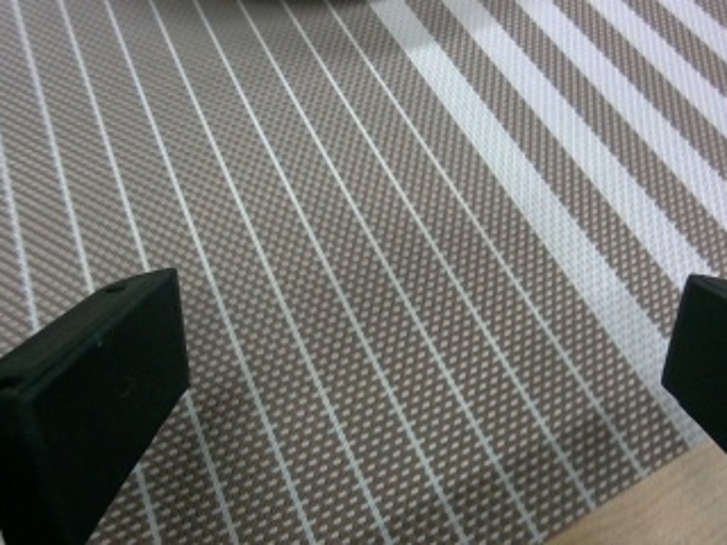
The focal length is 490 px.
### Which is closest to the camera between point (39,53) and the mat near (375,260)?
mat near (375,260)

### I need to know if point (323,241) is closer than 0.2 meters to the camera. Write 1 for yes and 0 for no.
1

### Determine the distance from point (600,171) to the mat near (375,260). In m, please. A rough figure will do.
0.07

### Say whether point (46,191) is located less than 0.2 meters from the camera that shot this. Write 1 for yes and 0 for no.
1

### Quick one: depth of point (89,103) in m? A rough figure will do.
0.14

### farther from camera: point (600,171) or point (705,21)?
point (705,21)

### What's the camera's distance to point (528,323) in m? A rough figure will do.
0.11

